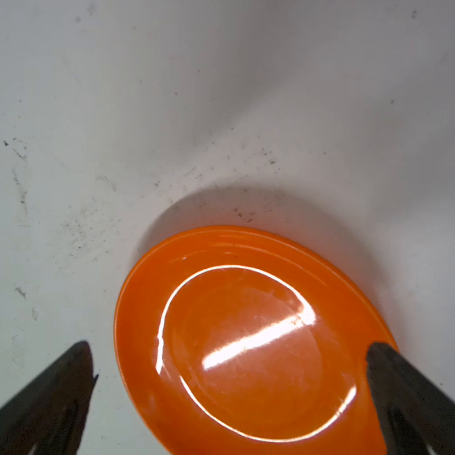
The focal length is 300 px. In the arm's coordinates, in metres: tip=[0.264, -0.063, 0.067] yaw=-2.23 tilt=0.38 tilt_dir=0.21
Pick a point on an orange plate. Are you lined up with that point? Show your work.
Orange plate: pixel (251, 339)
Going straight down, the gripper lands at: (258, 276)
Error right in the image ≈ -0.003 m
Error up in the image ≈ -0.035 m
Image right, in the arm's axes = (cos(yaw), sin(yaw)) = (cos(-2.23), sin(-2.23)) = (-0.612, -0.790)
Image up, in the arm's axes = (-sin(yaw), cos(yaw)) = (0.790, -0.612)
Move = error right × image right + error up × image up = -0.003 × (-0.612, -0.790) + (-0.035) × (0.790, -0.612) = (-0.026, 0.024) m
New position = tip + move = (0.264, -0.063) + (-0.026, 0.024) = (0.238, -0.039) m
Distance to move = √((-0.026)² + 0.024²) = 0.035 m
Lined up (within 0.02 m)? 0.035 ≥ 0.02, so no
